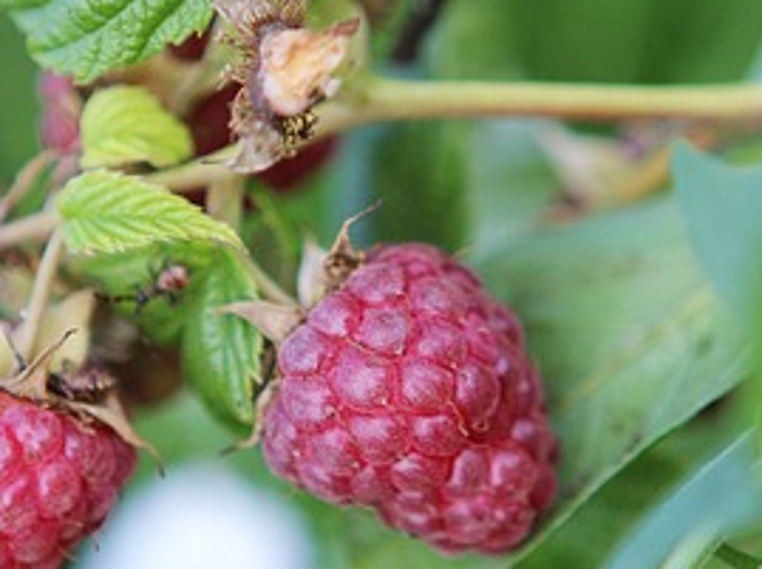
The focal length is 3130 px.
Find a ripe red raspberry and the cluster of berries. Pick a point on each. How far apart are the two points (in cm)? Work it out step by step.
Ripe red raspberry: at (414, 406), depth ~ 19.0 cm
Cluster of berries: at (327, 423), depth ~ 19.0 cm
Difference across the image ~ 0.5 cm
Depth difference = 19.0 - 19.0 = 0.0 cm
Straight-line distance = sqrt(difference across the image**2 + depth difference**2) = sqrt(0.5**2 + 0.0**2) = 0.5 cm
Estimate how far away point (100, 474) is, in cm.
19.3
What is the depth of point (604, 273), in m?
0.216
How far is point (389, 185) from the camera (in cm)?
22.4
